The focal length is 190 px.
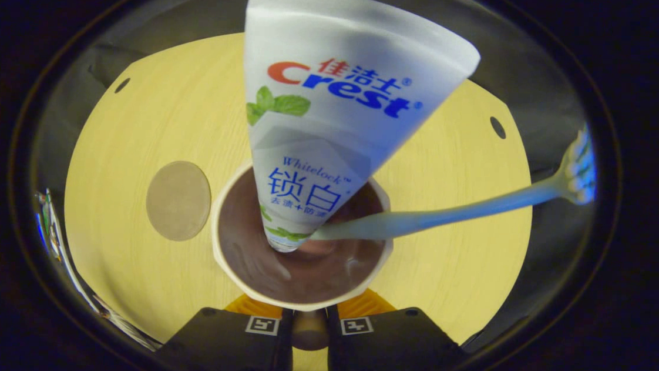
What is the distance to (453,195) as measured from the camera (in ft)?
0.619

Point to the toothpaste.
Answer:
(335,111)

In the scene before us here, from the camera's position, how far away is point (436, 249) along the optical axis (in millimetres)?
173

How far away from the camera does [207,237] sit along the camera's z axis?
5.63 inches

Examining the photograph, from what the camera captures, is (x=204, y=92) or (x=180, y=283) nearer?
(x=180, y=283)

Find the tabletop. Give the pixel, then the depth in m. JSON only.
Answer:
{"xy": [452, 264], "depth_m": 0.172}

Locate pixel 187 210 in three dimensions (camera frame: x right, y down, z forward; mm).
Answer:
(-137, 28, 144)

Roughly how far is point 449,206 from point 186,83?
39.1 centimetres

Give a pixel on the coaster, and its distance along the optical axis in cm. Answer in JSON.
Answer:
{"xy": [178, 200], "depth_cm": 14.4}

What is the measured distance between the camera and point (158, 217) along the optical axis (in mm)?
135

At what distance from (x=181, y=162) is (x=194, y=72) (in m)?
0.175

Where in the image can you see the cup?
[299, 264]

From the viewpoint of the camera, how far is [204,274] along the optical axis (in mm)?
134

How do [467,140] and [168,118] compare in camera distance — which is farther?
[467,140]

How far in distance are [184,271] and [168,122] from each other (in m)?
0.200

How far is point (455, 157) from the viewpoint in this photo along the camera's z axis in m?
0.200

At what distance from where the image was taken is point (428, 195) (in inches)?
7.22

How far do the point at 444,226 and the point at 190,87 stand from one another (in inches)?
14.85

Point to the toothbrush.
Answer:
[466,211]

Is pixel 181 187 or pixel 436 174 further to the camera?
pixel 436 174

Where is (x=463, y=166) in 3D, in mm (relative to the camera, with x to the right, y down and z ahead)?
(177, -28, 200)

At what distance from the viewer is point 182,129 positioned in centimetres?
15.8
